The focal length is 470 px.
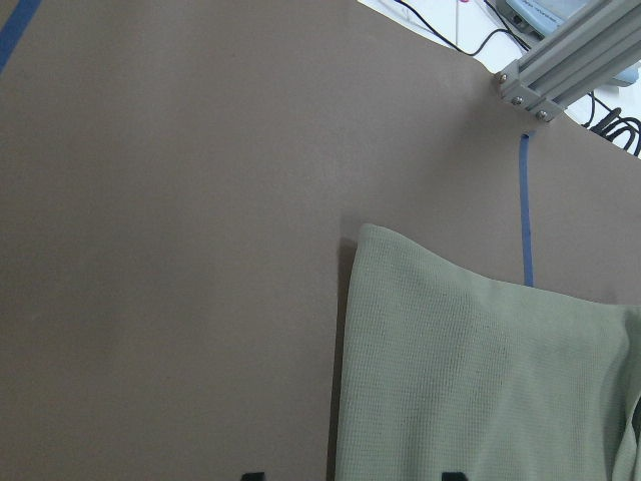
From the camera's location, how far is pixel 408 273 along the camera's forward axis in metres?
0.322

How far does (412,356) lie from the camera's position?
12.04 inches

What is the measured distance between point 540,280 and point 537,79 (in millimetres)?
183

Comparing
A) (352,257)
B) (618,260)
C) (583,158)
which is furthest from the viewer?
(583,158)

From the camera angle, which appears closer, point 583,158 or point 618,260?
point 618,260

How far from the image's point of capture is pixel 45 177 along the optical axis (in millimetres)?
245

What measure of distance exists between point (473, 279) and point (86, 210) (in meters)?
0.265

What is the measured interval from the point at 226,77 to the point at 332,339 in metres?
0.188

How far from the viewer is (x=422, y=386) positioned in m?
0.300

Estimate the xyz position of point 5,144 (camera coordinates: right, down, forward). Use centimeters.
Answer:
(-16.4, -5.1, 24.1)

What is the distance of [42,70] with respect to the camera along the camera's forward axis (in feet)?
0.861

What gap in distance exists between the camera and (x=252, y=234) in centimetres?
28.7

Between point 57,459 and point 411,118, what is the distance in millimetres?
330

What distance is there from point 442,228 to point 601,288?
0.182 m

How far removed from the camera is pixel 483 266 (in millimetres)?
368

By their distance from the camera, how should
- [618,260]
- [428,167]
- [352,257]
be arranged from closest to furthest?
[352,257] → [428,167] → [618,260]

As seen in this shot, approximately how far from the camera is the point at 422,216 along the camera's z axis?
14.00 inches

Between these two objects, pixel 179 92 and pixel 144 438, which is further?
pixel 179 92

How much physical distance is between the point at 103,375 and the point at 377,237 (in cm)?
18.0

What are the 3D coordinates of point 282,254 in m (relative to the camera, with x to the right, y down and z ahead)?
(-0.024, 0.007, 0.292)

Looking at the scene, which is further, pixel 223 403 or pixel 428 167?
pixel 428 167

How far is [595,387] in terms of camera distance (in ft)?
1.231

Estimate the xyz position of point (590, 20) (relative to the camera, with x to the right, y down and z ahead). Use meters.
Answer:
(0.213, -0.176, 0.367)
